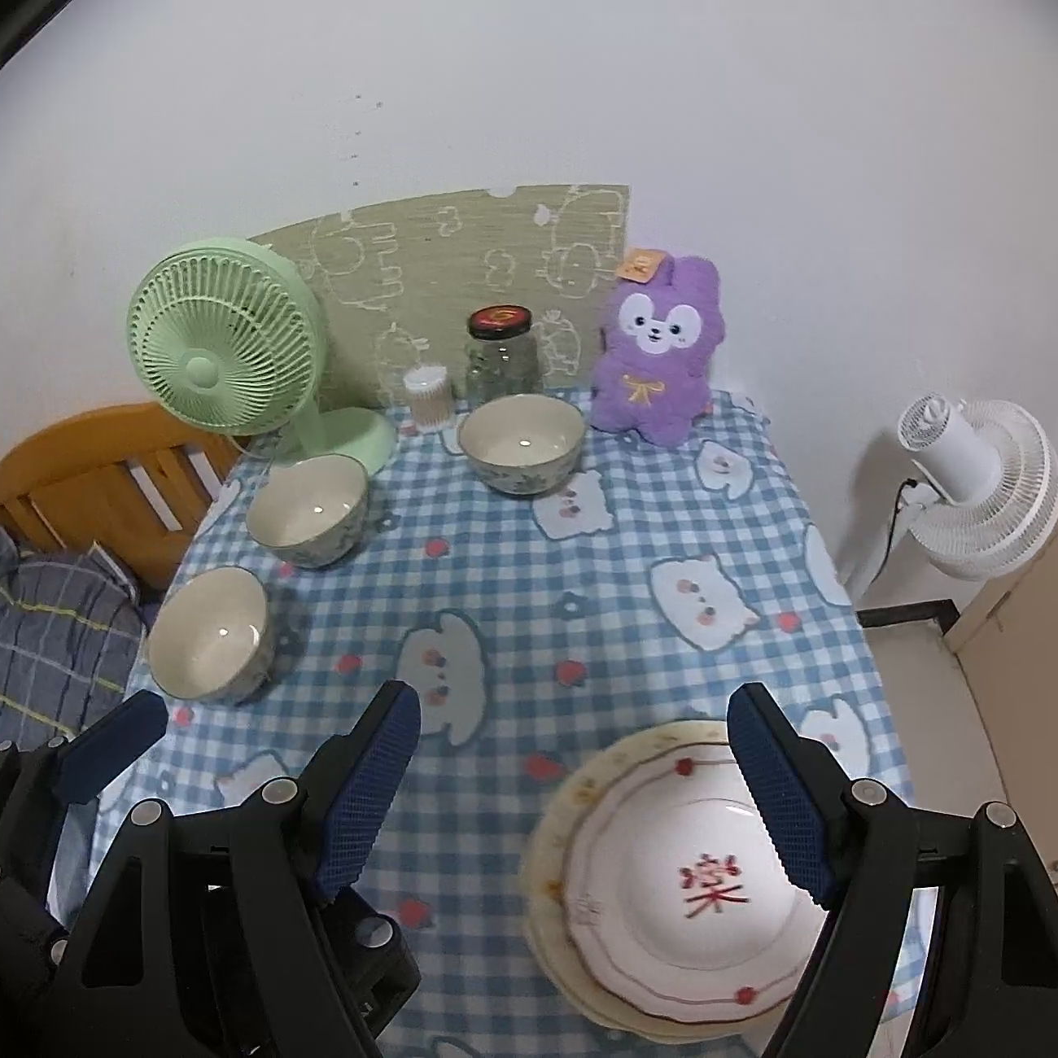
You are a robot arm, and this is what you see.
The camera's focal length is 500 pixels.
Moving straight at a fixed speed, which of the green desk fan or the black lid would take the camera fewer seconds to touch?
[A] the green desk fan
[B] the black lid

A

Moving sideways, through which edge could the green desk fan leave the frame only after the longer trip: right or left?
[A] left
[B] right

B

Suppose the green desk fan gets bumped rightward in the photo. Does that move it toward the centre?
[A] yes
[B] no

A

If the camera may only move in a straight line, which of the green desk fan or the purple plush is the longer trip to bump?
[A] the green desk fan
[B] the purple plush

B

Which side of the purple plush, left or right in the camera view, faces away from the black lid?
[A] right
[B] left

A

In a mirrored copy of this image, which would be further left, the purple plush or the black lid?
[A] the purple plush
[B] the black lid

A

